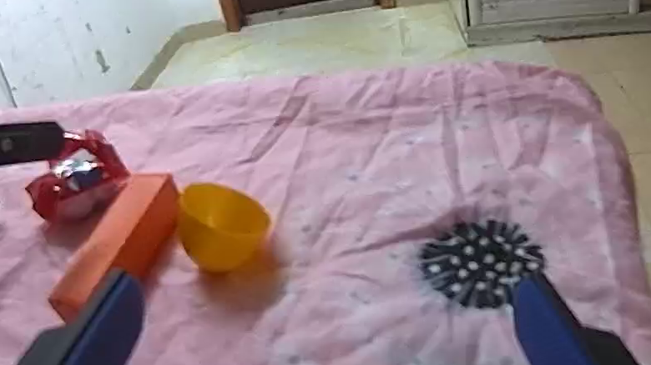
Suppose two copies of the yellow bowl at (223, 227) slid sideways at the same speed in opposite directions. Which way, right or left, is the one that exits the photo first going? left
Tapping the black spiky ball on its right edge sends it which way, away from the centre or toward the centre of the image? toward the centre
